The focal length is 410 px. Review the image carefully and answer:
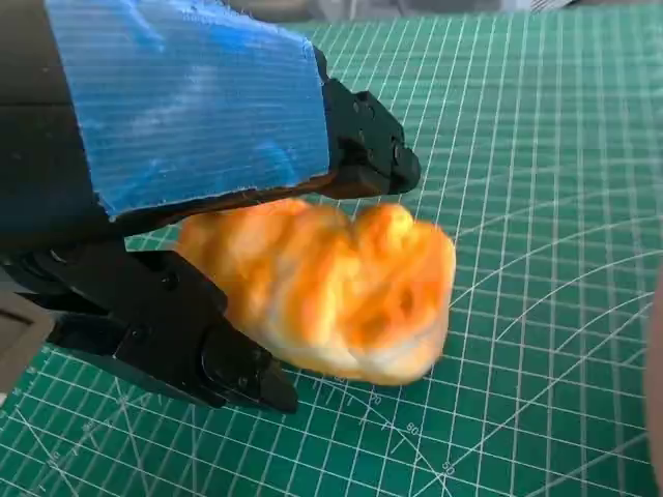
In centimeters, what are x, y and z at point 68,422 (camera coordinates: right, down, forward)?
(-10.6, 7.0, 16.3)

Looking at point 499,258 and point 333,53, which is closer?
point 499,258

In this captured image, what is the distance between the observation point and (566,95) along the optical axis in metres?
0.207

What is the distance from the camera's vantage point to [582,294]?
147 millimetres

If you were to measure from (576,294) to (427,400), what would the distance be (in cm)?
6.8

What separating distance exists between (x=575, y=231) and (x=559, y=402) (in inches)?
2.76

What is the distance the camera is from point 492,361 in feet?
0.463

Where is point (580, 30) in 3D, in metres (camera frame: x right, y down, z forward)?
(0.146, -0.129, 0.235)

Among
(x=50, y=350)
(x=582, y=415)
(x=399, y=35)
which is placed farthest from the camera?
(x=399, y=35)

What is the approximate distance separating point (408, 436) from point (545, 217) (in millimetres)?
105

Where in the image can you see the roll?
(332, 291)

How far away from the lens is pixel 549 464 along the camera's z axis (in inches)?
4.75

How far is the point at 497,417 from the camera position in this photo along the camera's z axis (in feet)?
0.428

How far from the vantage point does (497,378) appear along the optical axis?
0.138m

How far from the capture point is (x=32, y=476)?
6.04 inches

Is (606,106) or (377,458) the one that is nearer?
(377,458)

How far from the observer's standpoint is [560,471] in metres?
0.119
